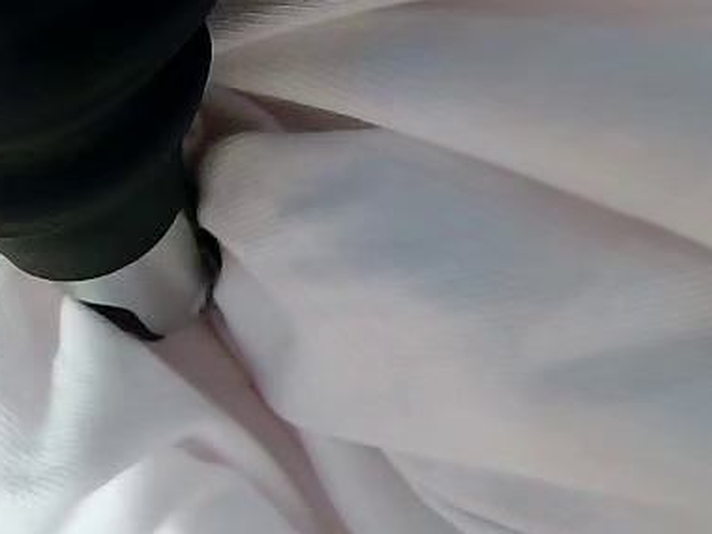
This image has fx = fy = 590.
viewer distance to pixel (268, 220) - 7.9 centimetres
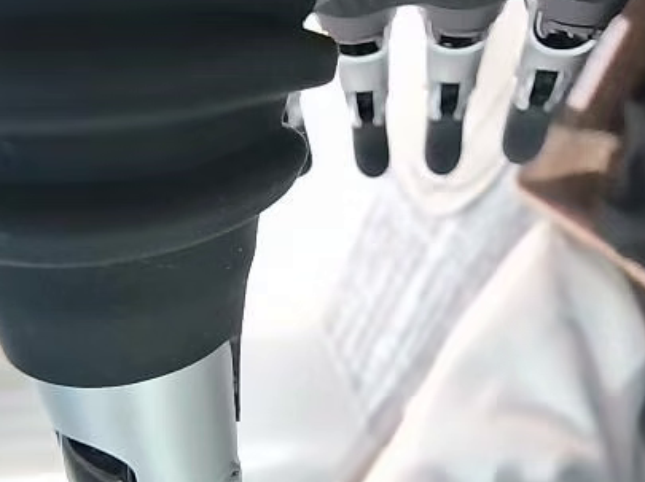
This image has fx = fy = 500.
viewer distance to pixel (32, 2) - 4.7 centimetres
